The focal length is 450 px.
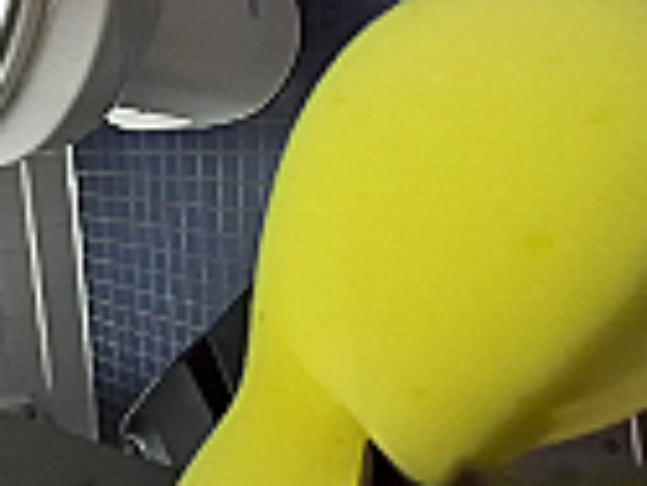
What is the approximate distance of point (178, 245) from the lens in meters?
0.977

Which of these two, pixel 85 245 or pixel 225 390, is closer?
pixel 225 390

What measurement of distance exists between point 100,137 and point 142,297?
1.264 ft

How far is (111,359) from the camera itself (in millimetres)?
1189

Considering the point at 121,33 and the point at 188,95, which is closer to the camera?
the point at 121,33

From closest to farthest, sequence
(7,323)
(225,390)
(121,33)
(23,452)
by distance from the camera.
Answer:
(23,452) → (121,33) → (225,390) → (7,323)

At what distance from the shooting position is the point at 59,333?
115.9 centimetres

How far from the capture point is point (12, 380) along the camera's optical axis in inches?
42.27

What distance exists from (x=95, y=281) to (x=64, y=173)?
28.2 centimetres

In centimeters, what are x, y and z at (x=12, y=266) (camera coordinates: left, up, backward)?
(71.9, -5.4, -105.1)

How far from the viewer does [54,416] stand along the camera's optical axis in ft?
3.832

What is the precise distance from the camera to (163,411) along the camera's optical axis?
2.036 ft

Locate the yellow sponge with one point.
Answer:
(515, 235)

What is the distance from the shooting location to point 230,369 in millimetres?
592

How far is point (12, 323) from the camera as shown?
106.3cm

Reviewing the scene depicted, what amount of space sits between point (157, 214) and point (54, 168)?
333 mm

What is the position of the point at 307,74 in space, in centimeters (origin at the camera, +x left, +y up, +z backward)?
(2.4, 27.0, -72.9)

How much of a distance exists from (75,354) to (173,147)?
65.9 cm
